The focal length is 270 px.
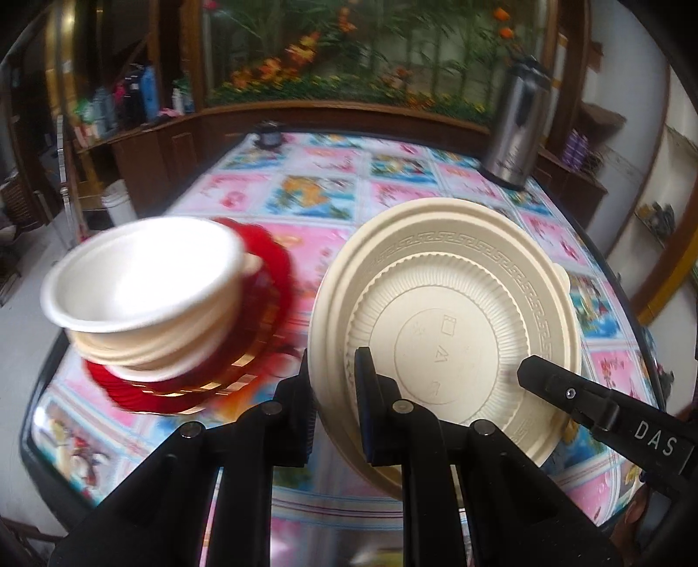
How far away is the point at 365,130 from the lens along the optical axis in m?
1.140

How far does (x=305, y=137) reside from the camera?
1.906ft

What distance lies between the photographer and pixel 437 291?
149 millimetres

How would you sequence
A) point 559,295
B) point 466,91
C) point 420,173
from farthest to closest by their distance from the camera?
point 466,91, point 420,173, point 559,295

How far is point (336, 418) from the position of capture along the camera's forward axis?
9.2cm

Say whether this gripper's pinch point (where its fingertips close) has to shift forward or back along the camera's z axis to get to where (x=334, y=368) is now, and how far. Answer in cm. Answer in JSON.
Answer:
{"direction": "back", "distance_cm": 3.1}

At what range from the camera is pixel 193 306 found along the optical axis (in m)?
0.120

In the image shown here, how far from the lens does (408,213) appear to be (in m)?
0.125

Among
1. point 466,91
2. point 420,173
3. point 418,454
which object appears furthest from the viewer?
point 466,91

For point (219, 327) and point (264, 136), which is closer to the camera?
point (219, 327)

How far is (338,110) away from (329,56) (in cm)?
30.4

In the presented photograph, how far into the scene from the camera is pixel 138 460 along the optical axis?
0.417 ft

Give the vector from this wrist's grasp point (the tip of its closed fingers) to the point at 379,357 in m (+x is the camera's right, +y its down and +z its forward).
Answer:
(0.023, 0.003, 0.007)

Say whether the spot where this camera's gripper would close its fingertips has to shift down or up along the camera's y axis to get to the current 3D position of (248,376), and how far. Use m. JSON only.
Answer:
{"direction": "down", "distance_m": 0.025}

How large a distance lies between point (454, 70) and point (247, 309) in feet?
4.761

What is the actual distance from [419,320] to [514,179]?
523mm

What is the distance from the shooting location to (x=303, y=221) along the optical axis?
33.4 cm

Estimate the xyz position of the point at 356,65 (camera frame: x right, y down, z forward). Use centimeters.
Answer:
(10.1, -105.6, 96.6)

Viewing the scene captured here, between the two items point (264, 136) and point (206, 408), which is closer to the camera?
point (206, 408)

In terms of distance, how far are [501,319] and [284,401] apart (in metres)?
0.134

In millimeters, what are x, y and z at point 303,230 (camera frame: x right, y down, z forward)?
(-39, -68, 322)

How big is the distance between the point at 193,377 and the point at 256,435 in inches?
4.68

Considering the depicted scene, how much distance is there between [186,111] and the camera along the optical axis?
1075 mm

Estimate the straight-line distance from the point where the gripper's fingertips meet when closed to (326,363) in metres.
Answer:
0.032

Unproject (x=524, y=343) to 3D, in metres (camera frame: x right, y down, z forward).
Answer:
(0.114, 0.035, 0.131)

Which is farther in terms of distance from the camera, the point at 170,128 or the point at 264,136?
the point at 170,128

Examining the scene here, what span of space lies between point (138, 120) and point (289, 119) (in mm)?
933
